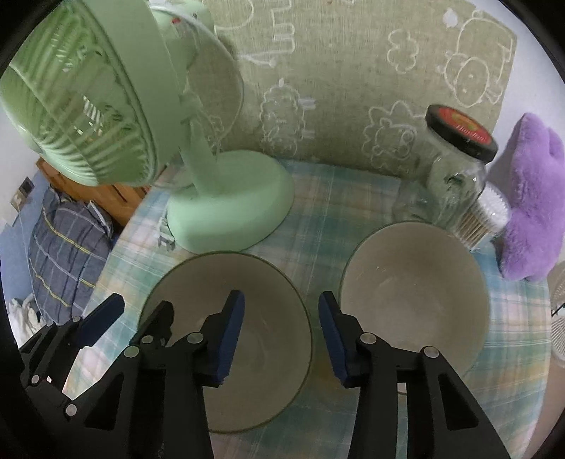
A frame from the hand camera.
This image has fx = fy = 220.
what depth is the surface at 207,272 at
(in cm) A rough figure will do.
16
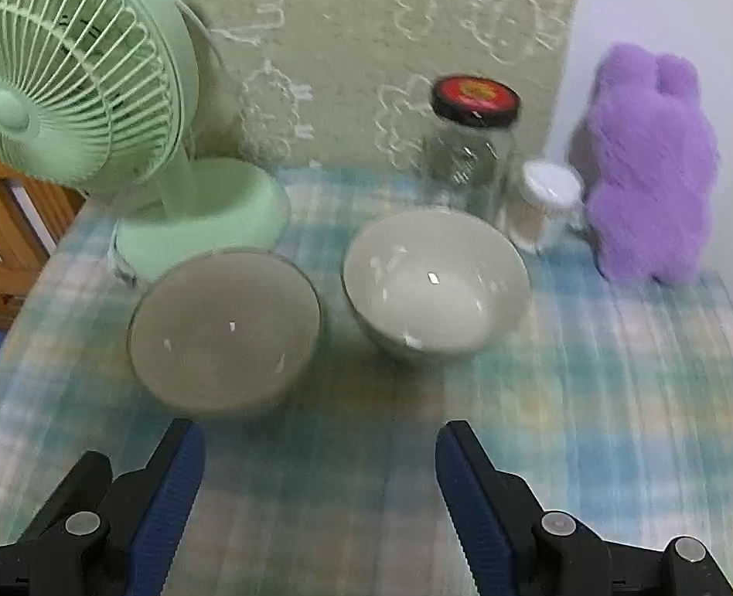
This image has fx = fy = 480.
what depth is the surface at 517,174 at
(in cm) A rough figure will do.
40
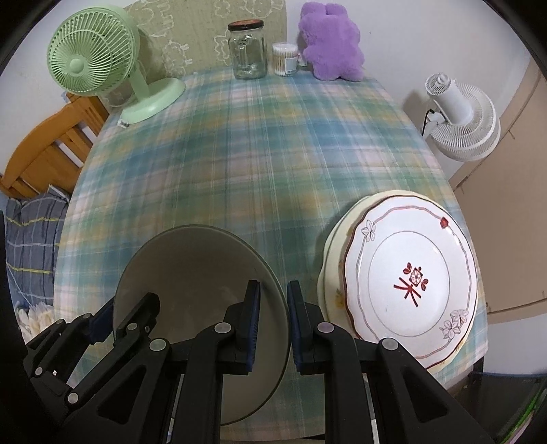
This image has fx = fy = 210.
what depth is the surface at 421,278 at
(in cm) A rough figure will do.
18
